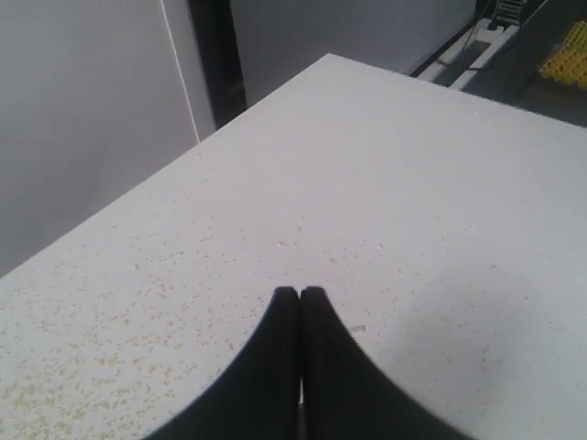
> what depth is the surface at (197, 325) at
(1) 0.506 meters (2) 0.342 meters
(2)
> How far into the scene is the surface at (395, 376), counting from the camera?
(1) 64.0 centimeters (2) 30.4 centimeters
(2)
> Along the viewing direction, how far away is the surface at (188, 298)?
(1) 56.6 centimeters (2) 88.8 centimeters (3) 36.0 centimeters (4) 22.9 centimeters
(3)
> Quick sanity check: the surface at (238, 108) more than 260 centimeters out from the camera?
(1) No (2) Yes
(1)
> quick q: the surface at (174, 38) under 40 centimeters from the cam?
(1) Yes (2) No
(2)
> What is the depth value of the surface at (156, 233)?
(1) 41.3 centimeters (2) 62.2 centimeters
(1)
